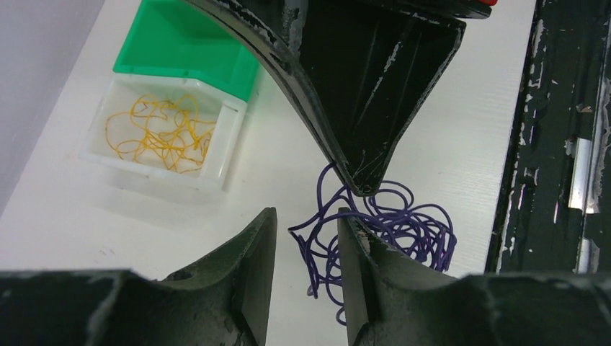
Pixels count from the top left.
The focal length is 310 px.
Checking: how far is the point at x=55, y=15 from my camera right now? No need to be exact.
It's about 54 centimetres away.
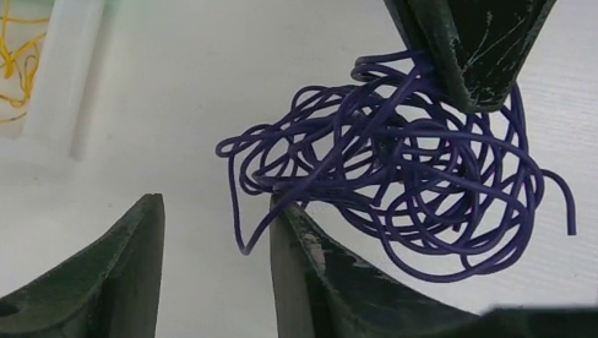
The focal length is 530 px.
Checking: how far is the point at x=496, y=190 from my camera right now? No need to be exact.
It's about 14 centimetres away.
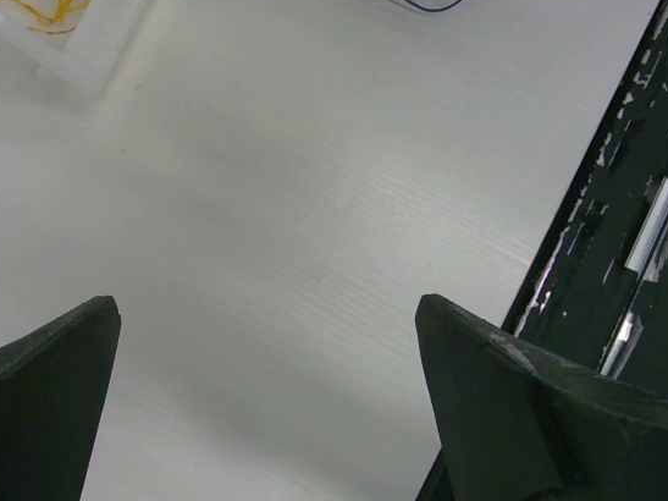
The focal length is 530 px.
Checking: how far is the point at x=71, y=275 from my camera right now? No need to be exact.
It's about 31 centimetres away.
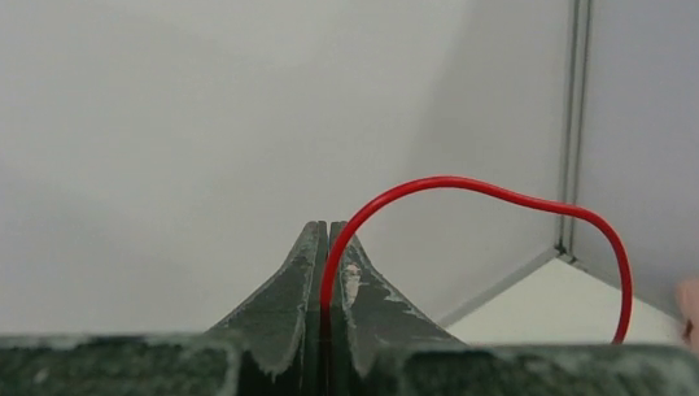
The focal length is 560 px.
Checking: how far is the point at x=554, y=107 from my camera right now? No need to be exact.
It's about 101 centimetres away.
